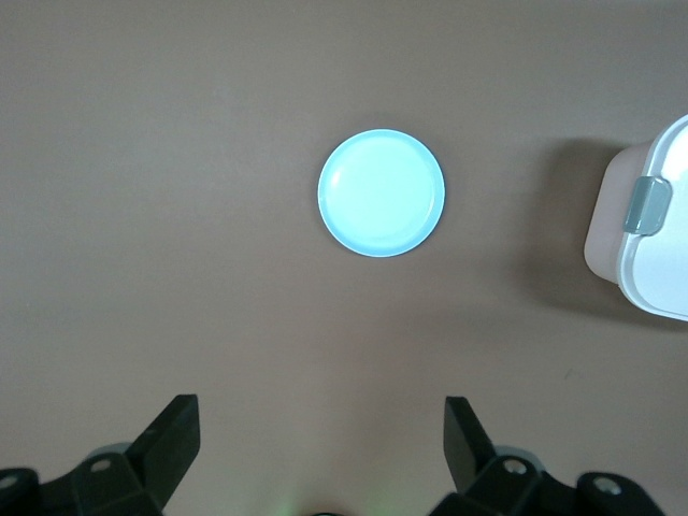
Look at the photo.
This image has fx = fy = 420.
The span of the blue plate seen at column 381, row 187 from edge to edge is 19 centimetres.
The blue plate seen at column 381, row 187 is at a depth of 62 centimetres.
